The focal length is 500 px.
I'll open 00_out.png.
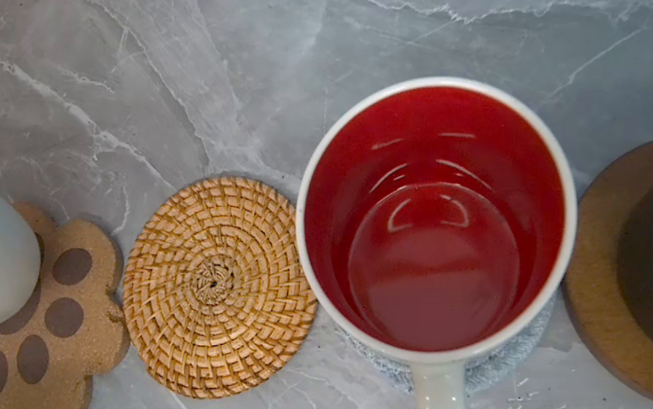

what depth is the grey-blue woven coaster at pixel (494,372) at 8.4 inches.
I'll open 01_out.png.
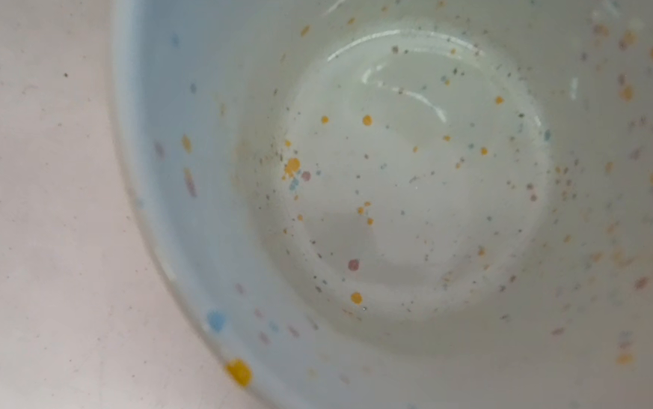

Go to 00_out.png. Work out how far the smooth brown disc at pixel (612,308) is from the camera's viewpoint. 8.2 inches.
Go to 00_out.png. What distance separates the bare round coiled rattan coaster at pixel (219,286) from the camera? 9.9 inches.
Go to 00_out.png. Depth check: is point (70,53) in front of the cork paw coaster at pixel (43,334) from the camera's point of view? No.
